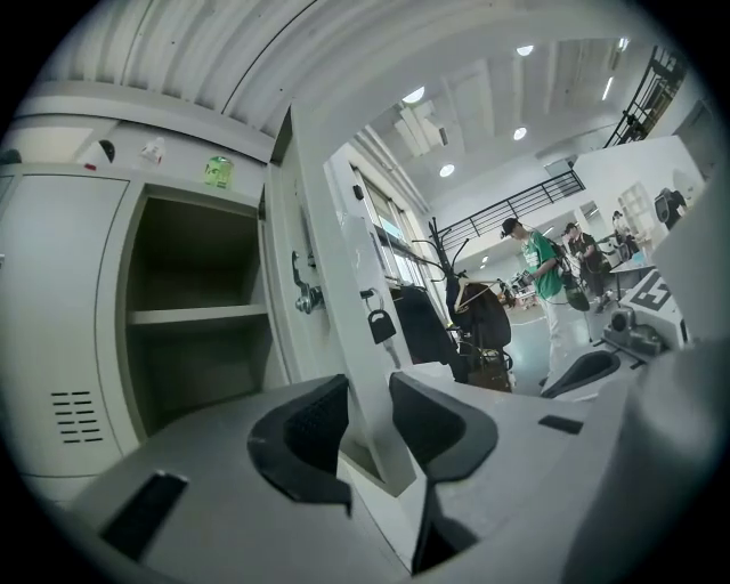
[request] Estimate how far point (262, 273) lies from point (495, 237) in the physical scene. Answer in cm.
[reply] 643.4
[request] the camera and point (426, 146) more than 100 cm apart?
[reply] yes
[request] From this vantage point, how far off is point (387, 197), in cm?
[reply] 456.5
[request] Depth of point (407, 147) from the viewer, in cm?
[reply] 354.8
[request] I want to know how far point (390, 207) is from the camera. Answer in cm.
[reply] 463.5
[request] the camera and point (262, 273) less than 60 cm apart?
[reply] yes
